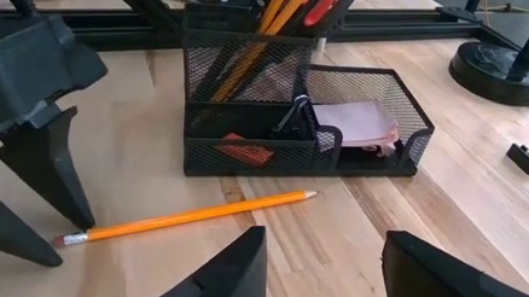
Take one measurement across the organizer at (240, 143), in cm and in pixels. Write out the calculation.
True size ≈ 20.7 cm
Edges: (185, 90), (408, 90)
Size in pixels = 408 - 185 = 223 px
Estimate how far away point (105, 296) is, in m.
0.230
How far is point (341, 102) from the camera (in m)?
0.412
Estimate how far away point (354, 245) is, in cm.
28.9
